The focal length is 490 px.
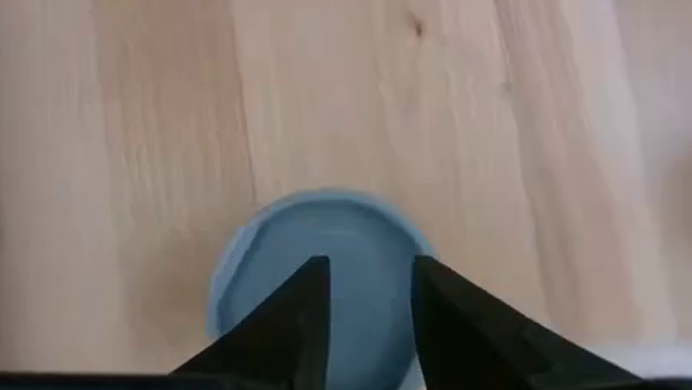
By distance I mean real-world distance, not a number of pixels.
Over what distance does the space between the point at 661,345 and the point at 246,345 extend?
0.575ft

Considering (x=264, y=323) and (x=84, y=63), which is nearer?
(x=264, y=323)

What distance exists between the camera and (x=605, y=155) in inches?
7.24

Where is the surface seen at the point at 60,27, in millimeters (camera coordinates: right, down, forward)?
(-98, -57, 160)

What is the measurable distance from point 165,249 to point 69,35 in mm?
81

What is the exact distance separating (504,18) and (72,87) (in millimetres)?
156

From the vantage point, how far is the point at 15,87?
0.156 metres

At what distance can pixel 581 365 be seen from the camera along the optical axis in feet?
0.205

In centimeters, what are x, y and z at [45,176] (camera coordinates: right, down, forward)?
(-10.0, -0.6, 15.5)

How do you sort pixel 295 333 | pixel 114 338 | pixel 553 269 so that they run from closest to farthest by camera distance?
pixel 295 333, pixel 114 338, pixel 553 269

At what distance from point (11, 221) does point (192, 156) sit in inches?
2.44

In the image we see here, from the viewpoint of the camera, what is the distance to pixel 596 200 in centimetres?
18.2

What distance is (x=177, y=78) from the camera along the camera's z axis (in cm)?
16.4

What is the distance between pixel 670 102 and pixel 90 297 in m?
0.221

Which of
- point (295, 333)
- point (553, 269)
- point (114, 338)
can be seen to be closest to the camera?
point (295, 333)

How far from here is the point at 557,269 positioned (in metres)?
0.177

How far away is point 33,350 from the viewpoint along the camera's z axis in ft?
0.492

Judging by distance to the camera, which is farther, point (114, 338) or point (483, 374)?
point (114, 338)

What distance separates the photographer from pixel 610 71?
187 millimetres

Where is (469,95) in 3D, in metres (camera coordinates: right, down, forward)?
(0.045, -0.036, 0.178)

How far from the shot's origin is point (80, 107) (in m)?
0.159

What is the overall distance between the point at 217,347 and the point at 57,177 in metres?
0.123

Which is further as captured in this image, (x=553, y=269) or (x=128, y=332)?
(x=553, y=269)
